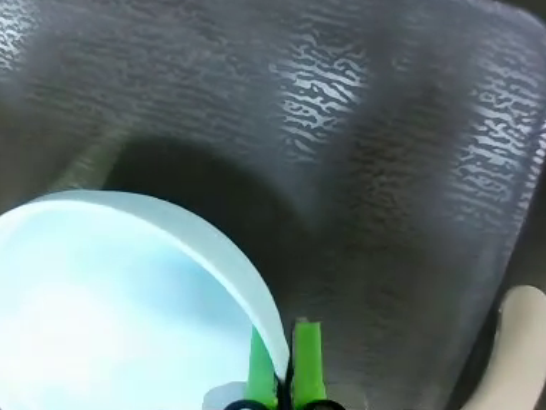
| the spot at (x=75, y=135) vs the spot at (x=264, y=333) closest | spot at (x=264, y=333) |
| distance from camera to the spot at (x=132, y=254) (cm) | 16.3 |
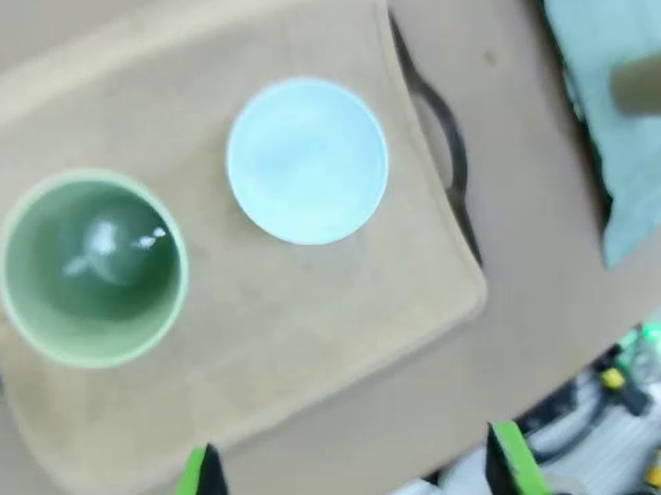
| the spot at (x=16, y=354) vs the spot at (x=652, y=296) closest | spot at (x=16, y=354) |
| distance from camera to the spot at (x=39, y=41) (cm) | 30.0 |
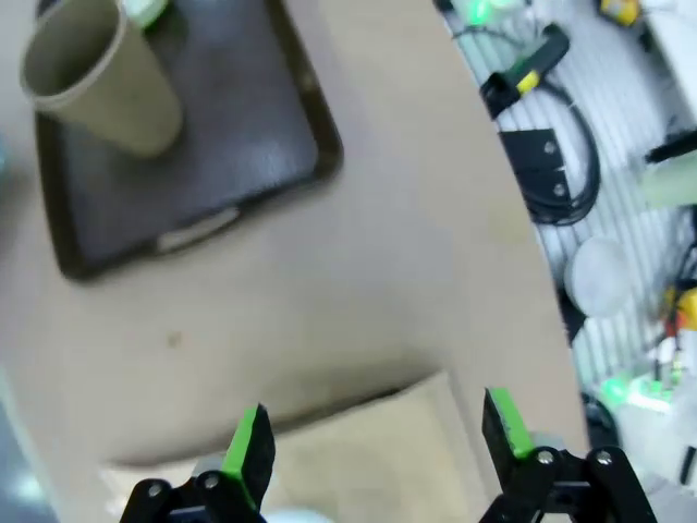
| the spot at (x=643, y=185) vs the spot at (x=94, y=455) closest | spot at (x=94, y=455) |
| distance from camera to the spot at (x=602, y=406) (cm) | 50.3 |
